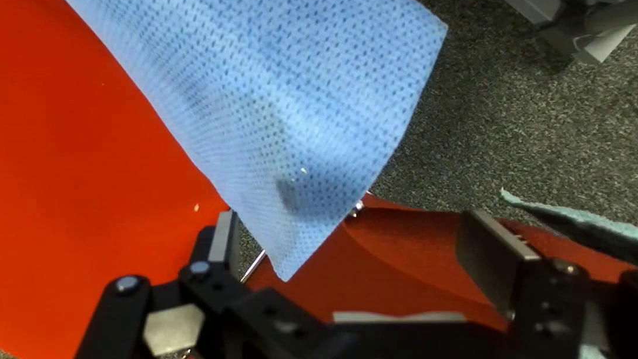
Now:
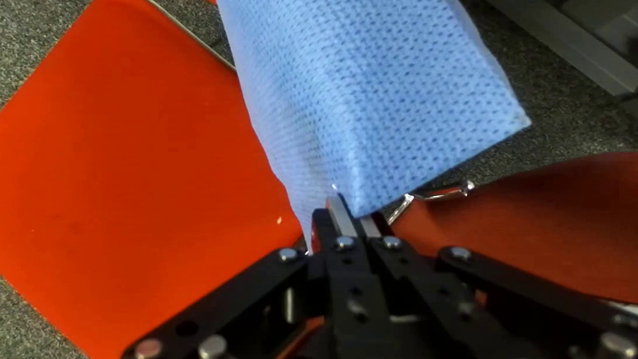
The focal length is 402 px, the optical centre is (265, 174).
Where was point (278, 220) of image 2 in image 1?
[195, 207]
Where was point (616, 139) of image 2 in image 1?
[535, 67]
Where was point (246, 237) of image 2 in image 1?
[164, 228]
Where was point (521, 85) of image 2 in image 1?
[447, 17]
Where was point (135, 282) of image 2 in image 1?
[54, 285]
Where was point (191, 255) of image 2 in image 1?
[109, 252]
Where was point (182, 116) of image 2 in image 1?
[74, 102]
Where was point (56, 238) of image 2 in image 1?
out of view
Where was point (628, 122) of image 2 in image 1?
[546, 48]
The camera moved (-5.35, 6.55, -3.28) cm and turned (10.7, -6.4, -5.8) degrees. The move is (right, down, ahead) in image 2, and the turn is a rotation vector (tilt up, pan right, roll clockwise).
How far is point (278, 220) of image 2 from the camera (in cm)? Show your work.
In image 1: (195, 207)
Lens distortion: small
With the camera's turn undone = (195, 207) rotated by (-10.7, 6.4, 5.8) degrees = (232, 278)
Shift in y = 278 - 220 = 58 px
Pixels from centre = 278 - 174 = 104 px
Depth = (focal length × move down - pixels from centre × move ahead) / shift = (402 × 6.55 - 104 × (-3.28)) / 58 = (2633.1 - (-341.12)) / 58 = 2974.22 / 58 = 51.3 cm
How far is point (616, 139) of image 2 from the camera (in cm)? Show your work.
In image 1: (535, 67)
Lens distortion: small
With the camera's turn undone = (535, 67) rotated by (-10.7, 6.4, 5.8) degrees = (604, 170)
Shift in y = 170 - 139 = 31 px
Pixels from centre = 170 - 174 = -4 px
Depth = (focal length × move down - pixels from centre × move ahead) / shift = (402 × 6.55 - (-4) × (-3.28)) / 31 = (2633.1 - 13.12) / 31 = 2619.98 / 31 = 84.5 cm
